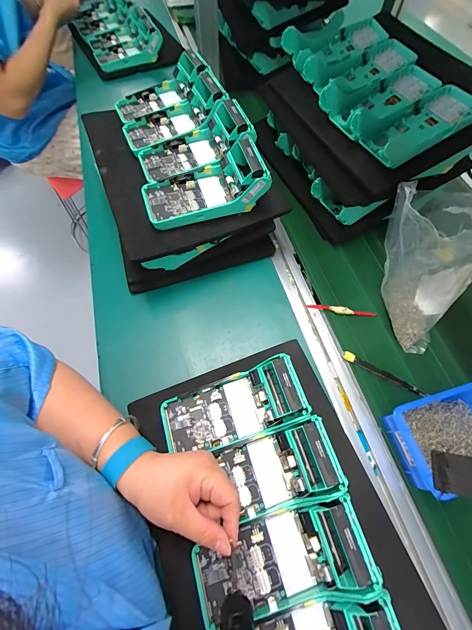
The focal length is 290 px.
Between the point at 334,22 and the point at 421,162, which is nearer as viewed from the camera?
the point at 421,162

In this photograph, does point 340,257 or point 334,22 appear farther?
point 334,22

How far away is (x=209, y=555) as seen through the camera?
12.46 inches

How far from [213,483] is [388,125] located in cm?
53.4

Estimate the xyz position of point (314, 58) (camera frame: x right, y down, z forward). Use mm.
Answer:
(131, -426, 467)

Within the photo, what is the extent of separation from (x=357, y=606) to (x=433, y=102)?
627 mm

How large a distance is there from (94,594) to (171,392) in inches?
8.17

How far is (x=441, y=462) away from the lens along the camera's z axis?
8.16 inches

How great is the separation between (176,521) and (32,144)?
3.429ft

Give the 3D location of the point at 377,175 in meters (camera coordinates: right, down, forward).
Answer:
(0.210, -0.208, 0.422)

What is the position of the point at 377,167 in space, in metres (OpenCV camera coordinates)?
(0.211, -0.220, 0.424)

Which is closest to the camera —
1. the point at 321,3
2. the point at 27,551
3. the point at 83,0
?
the point at 27,551

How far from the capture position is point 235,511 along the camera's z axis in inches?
10.57

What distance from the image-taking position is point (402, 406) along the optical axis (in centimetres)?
35.3

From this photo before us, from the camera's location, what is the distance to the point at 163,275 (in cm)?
46.3

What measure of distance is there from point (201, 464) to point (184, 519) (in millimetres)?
44

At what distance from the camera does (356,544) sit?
0.276 metres

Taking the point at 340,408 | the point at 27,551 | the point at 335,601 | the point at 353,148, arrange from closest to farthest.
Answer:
1. the point at 27,551
2. the point at 335,601
3. the point at 340,408
4. the point at 353,148

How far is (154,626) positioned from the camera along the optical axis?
245 mm

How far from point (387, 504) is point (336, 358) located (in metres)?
0.185

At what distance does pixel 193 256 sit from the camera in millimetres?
454

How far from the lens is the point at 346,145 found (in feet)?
1.508

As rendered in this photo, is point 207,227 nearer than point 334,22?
Yes
